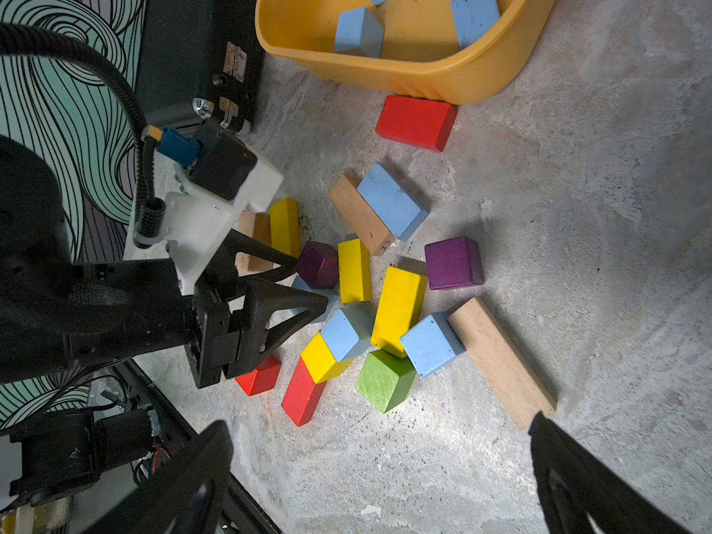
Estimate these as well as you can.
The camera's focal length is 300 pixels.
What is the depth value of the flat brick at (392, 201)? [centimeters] 23.9 centimeters
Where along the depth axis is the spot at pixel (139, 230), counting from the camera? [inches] 6.6 inches
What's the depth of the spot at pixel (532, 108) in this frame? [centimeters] 19.6 centimeters
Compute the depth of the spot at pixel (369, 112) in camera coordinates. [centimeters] 27.7 centimeters
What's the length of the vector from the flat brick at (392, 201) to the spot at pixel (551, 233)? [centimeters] 11.2 centimeters
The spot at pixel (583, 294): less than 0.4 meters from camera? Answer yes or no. yes
